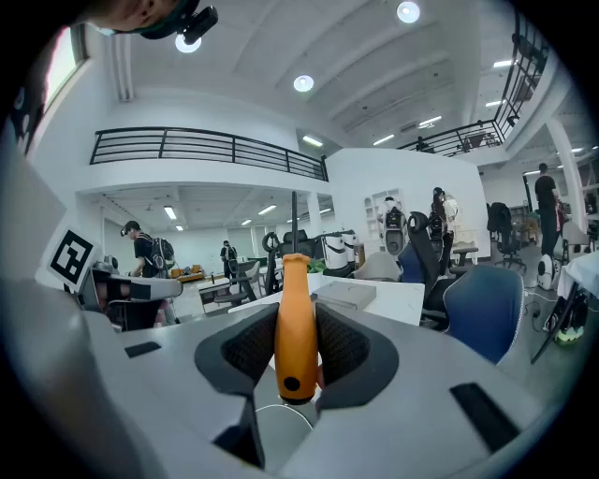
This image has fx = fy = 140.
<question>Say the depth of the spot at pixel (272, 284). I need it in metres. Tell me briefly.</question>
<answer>Somewhere near 1.04 m.</answer>
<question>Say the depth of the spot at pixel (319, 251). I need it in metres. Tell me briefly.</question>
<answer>Somewhere near 3.30 m.</answer>
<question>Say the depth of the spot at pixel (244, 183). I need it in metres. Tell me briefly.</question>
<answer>Somewhere near 2.65 m.</answer>
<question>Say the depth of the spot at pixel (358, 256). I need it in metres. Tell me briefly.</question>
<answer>Somewhere near 3.25 m.</answer>
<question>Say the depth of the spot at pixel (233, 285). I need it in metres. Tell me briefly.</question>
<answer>Somewhere near 1.94 m.</answer>
